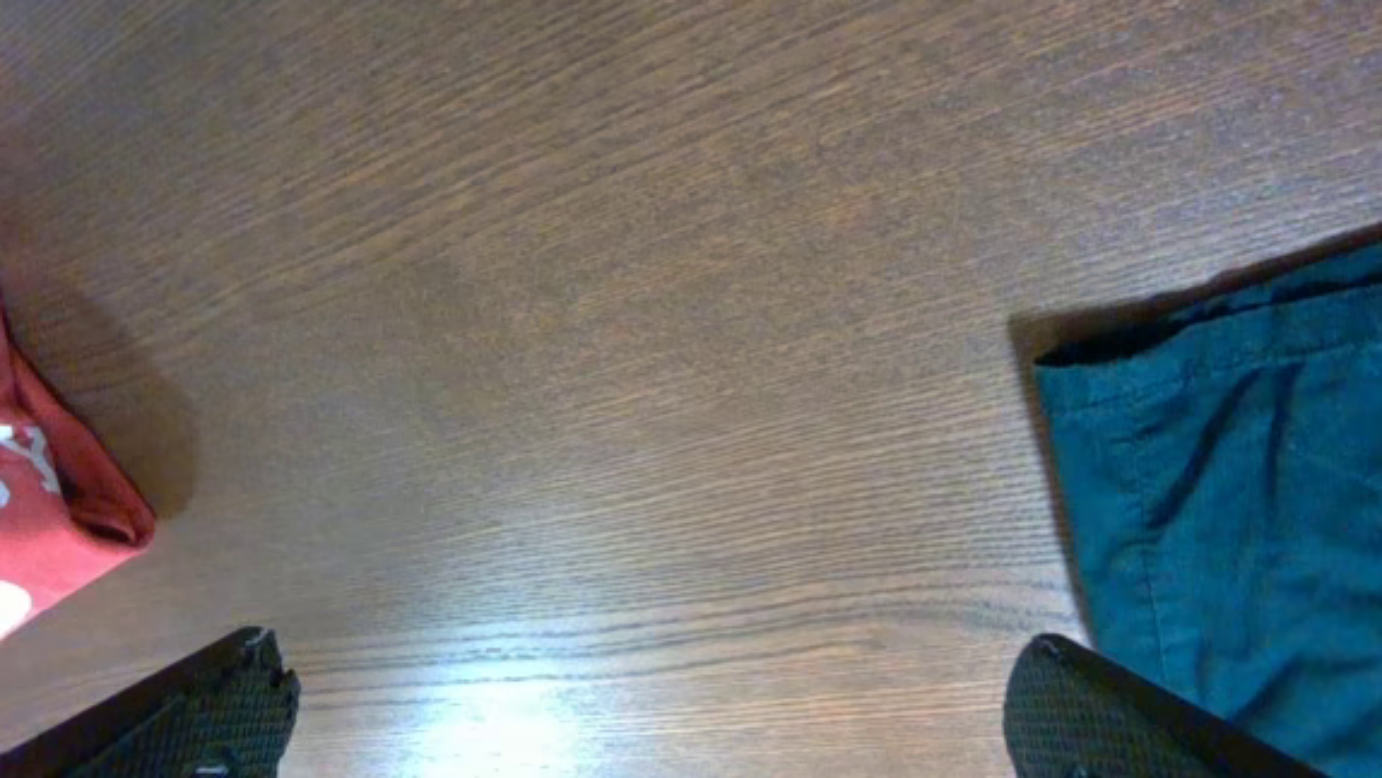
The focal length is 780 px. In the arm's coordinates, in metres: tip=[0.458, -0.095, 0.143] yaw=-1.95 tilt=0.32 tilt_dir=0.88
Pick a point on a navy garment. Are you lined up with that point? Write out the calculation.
Navy garment: pixel (1236, 413)
Going straight down, the gripper lands at: (806, 346)
Gap right in the image ≈ 0.109 m
Gap up in the image ≈ -0.006 m
Image right, in the arm's axes = (cos(yaw), sin(yaw)) = (cos(-1.95), sin(-1.95)) = (-0.370, -0.929)
Image up, in the arm's axes = (-sin(yaw), cos(yaw)) = (0.929, -0.370)
Move = gap right · image right + gap up · image up = 0.109 · (-0.370, -0.929) + (-0.006) · (0.929, -0.370) = (-0.046, -0.099) m
Target = tip + move = (0.458, -0.095) + (-0.046, -0.099) = (0.412, -0.194) m
Length of the move = √((-0.046)² + (-0.099)²) = 0.109 m
Lined up (within 0.02 m)? 0.109 ≥ 0.02, so no
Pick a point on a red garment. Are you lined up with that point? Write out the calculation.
Red garment: pixel (15, 509)
Going straight down, the gripper lands at: (806, 346)
Gap right in the image ≈ -0.306 m
Gap up in the image ≈ -0.086 m
Image right, in the arm's axes = (cos(yaw), sin(yaw)) = (cos(-1.95), sin(-1.95)) = (-0.370, -0.929)
Image up, in the arm's axes = (-sin(yaw), cos(yaw)) = (0.929, -0.370)
Move = gap right · image right + gap up · image up = -0.306 · (-0.370, -0.929) + (-0.086) · (0.929, -0.370) = (0.033, 0.316) m
Target = tip + move = (0.458, -0.095) + (0.033, 0.316) = (0.491, 0.221) m
Length of the move = √(0.033² + 0.316²) = 0.318 m
Lined up (within 0.02 m)? 0.318 ≥ 0.02, so no
